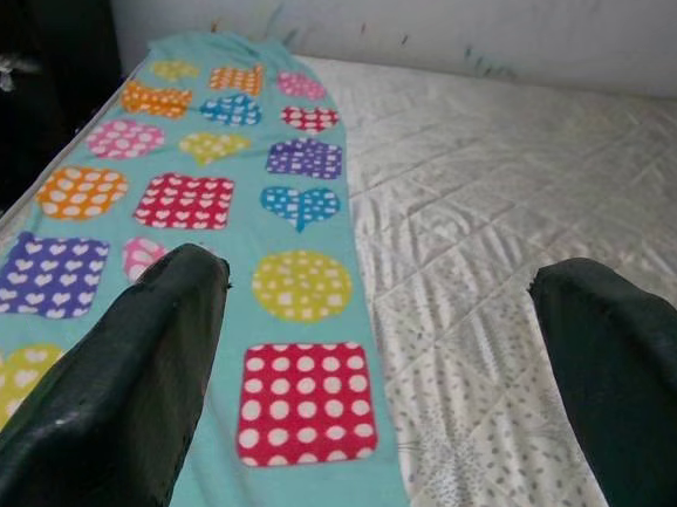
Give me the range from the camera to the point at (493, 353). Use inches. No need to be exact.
22
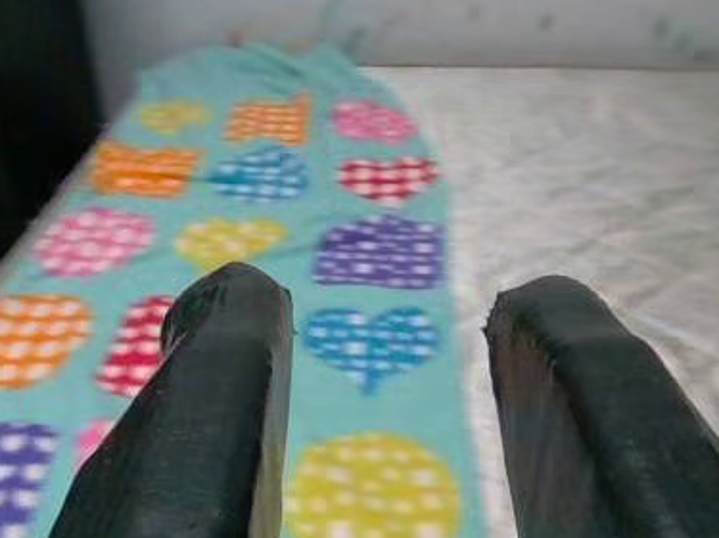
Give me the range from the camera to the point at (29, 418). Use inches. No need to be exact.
25
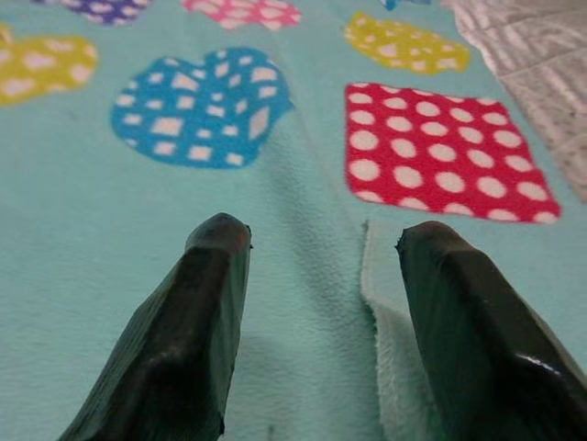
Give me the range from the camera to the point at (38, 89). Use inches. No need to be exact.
8
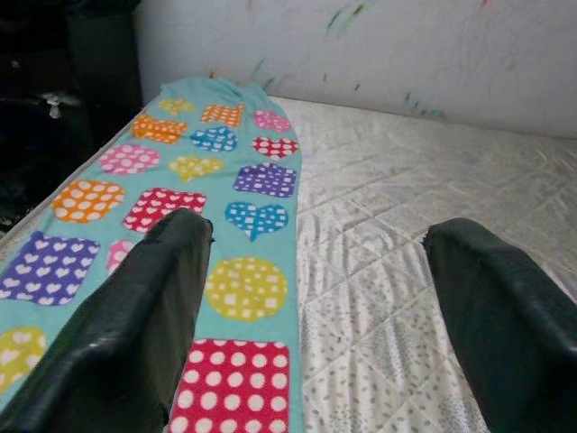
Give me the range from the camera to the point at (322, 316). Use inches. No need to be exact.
22
